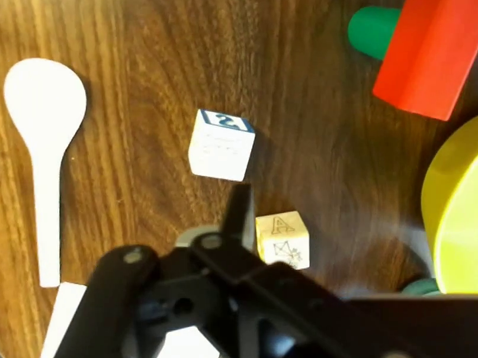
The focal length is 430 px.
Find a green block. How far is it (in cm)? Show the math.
Pixel: (372, 32)
Endpoints: (362, 53), (378, 6)
Size in the image = √((378 - 362)² + (53 - 6)²) = 50 px
Real size ≈ 2.7 cm
Depth = focal length × real size / size in the image = 430 × 2.7 / 50 = 23.2 cm
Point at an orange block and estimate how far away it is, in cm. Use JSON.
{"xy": [438, 48], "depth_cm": 19.1}
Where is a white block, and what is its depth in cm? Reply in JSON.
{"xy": [220, 146], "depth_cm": 24.4}
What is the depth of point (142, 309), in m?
0.095
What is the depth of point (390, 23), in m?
0.227
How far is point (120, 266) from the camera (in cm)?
10.3
